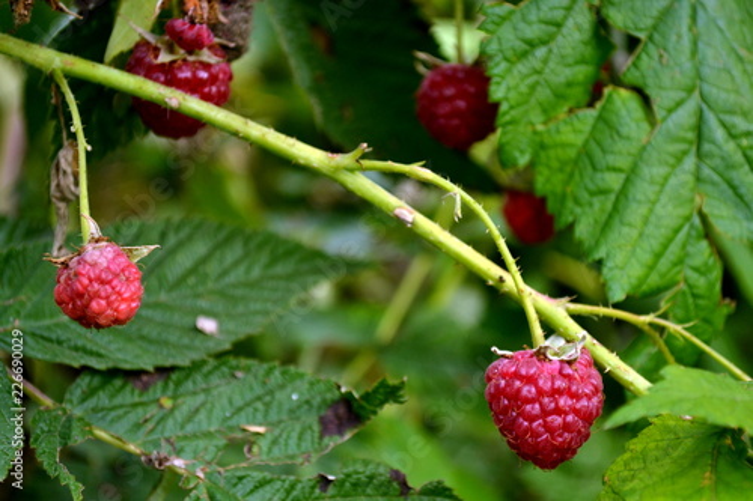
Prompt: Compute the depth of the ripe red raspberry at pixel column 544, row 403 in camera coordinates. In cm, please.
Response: 20.4cm.

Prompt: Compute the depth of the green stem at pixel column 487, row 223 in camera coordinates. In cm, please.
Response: 20.9cm.

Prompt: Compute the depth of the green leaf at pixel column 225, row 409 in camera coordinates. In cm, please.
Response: 23.5cm.

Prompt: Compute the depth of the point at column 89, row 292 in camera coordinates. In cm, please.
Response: 20.1cm.

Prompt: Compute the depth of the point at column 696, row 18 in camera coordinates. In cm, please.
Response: 25.1cm.

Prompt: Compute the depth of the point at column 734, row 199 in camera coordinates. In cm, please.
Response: 24.8cm.

